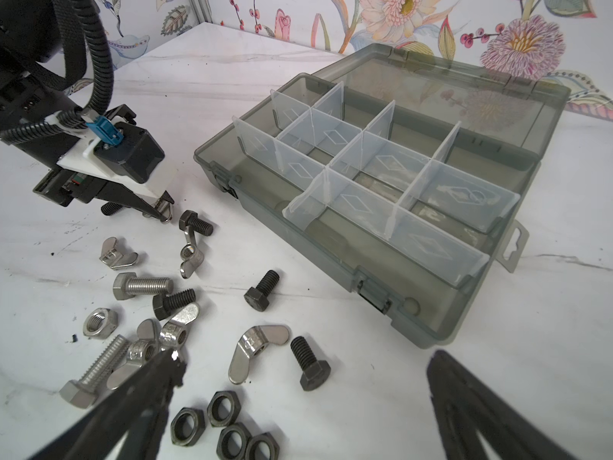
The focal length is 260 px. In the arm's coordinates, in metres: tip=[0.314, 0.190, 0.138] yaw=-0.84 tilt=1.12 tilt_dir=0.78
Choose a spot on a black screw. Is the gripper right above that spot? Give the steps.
Black screw: at (315, 369)
Where the gripper would land: (315, 395)
Error right in the picture ≈ 0.002 m
Error up in the picture ≈ 0.013 m
Picture right, in the arm's axes = (cos(yaw), sin(yaw)) = (cos(-0.84), sin(-0.84)) = (0.667, -0.745)
Picture up, in the arm's axes = (-sin(yaw), cos(yaw)) = (0.745, 0.667)
Move = error right · picture right + error up · picture up = 0.002 · (0.667, -0.745) + 0.013 · (0.745, 0.667) = (0.011, 0.007) m
Goal = tip + move = (0.314, 0.190) + (0.011, 0.007) = (0.325, 0.197) m
Distance to move = √(0.011² + 0.007²) = 0.013 m
Lined up (within 0.02 m)? 0.013 < 0.02, so yes
